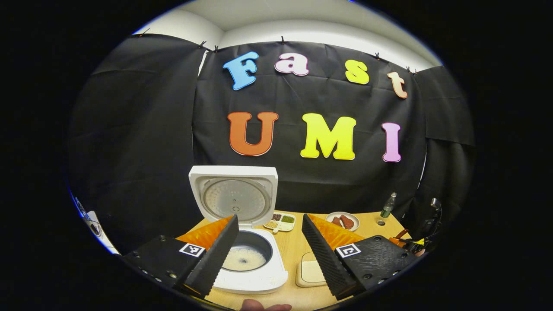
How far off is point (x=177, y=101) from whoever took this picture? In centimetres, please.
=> Point (x=177, y=101) appears at a camera distance of 62.2 cm.
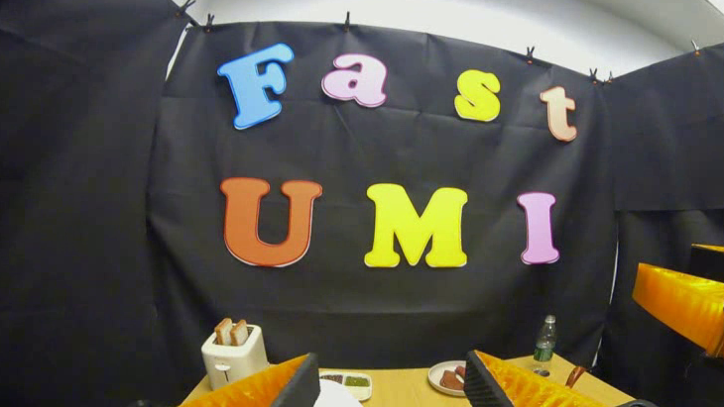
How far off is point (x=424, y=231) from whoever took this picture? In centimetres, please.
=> Point (x=424, y=231) appears at a camera distance of 97.9 cm.
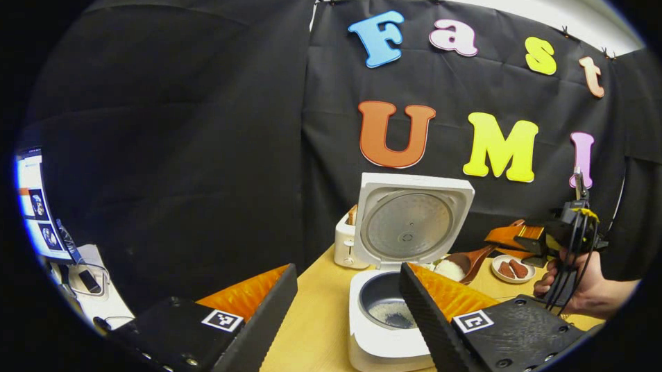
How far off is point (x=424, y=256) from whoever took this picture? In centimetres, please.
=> Point (x=424, y=256) appears at a camera distance of 44.1 cm.
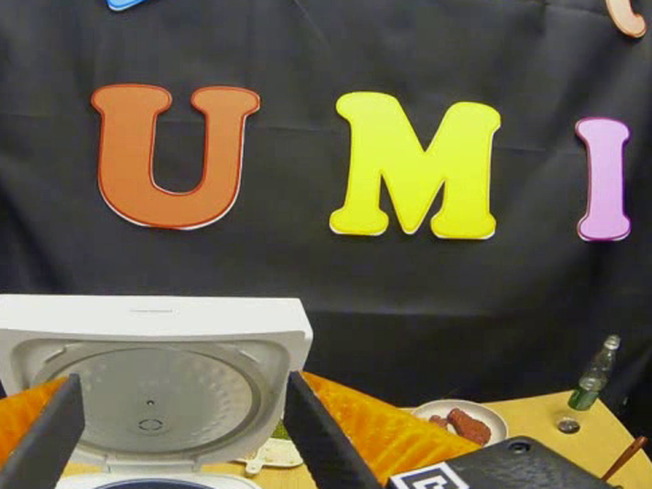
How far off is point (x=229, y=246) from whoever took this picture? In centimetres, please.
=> Point (x=229, y=246) appears at a camera distance of 76.2 cm.
